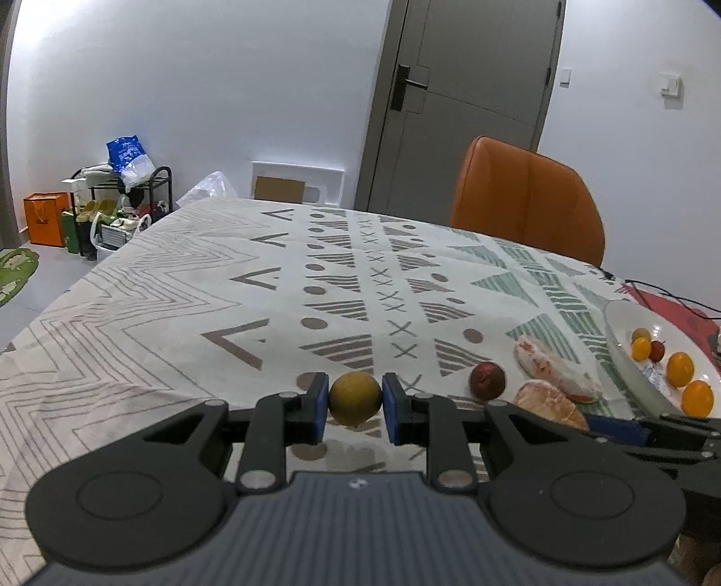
- Find the depth of point [156, 55]. Answer in meters. Digits only.
= 1.17
- What's the z-distance of point [427, 167] from the camera? Answer in meters. Digits only.
= 1.58
- the camera and point [525, 35] less than 3 m apart?
= yep
- Who's farther from the camera here, point [185, 139] or point [428, 415]?
= point [185, 139]
